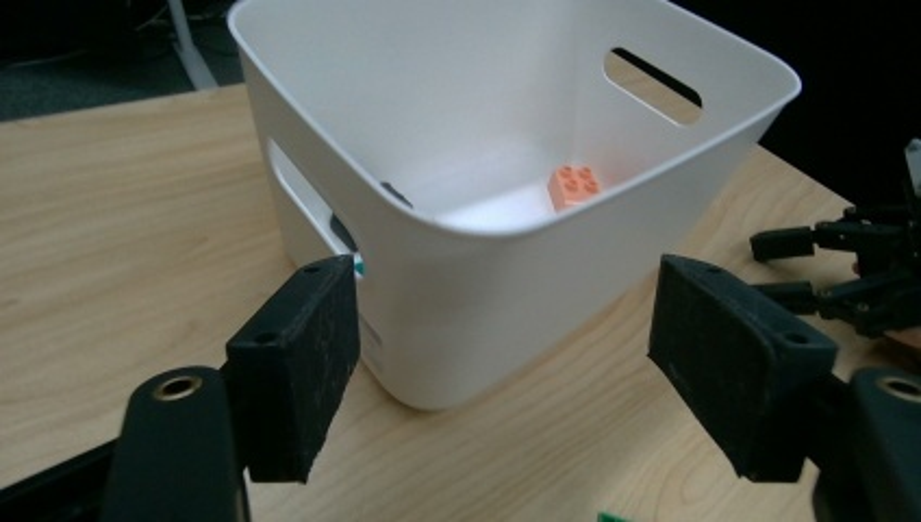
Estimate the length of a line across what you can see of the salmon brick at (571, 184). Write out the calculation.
Real span ≈ 3.8 cm
Edges: (550, 195), (592, 174)
Span in pixels = √((592 − 550)² + (195 − 174)²) = 47 px
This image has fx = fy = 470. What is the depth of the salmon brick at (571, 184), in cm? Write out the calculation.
Depth = focal length × real span / span in pixels = 470 × 3.8 / 47 = 38.0 cm
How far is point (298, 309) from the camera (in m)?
0.075
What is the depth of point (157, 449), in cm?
5.3
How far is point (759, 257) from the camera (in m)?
0.372
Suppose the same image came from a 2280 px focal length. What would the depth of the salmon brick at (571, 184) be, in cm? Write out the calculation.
Depth = focal length × real span / span in pixels = 2280 × 3.8 / 47 = 184.3 cm
